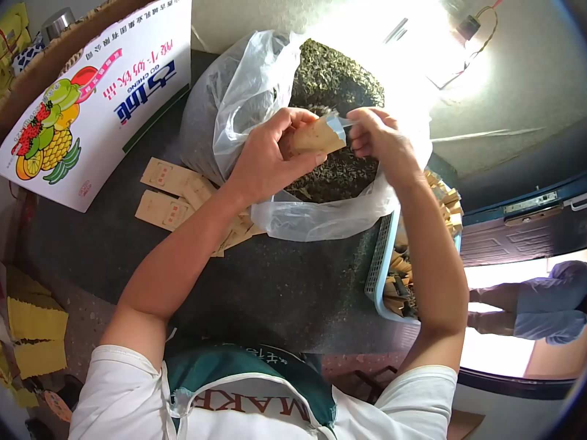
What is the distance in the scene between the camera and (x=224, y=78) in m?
0.26

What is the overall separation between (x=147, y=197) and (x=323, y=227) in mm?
286

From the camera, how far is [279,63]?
0.25 m

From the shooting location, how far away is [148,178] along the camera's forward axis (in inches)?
13.10

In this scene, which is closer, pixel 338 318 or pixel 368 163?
pixel 368 163

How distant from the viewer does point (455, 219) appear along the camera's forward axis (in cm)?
44.1

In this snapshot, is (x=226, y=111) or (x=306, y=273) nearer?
(x=226, y=111)

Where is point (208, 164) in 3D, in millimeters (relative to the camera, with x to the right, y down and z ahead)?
(-123, -80, 305)

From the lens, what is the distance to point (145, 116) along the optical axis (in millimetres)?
304

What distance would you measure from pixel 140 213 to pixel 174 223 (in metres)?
0.07

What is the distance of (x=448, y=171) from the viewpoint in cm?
62.7

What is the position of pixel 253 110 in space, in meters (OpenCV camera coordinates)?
(-0.052, -0.146, 0.272)

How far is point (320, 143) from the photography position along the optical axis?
24.5 centimetres

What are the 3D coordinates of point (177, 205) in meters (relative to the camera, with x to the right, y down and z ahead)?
(-0.185, -0.021, 0.328)

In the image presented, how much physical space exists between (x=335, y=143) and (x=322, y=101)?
147mm

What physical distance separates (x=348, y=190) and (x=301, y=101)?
0.17 m

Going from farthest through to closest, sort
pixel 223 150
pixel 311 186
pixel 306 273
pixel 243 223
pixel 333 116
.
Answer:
pixel 306 273 > pixel 243 223 > pixel 311 186 > pixel 223 150 > pixel 333 116

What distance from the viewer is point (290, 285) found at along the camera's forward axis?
390mm

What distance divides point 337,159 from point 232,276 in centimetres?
26.5

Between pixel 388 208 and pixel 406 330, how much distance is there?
352mm

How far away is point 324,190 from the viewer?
320 millimetres

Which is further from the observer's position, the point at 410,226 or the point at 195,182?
the point at 195,182

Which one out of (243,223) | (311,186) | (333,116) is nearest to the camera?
(333,116)
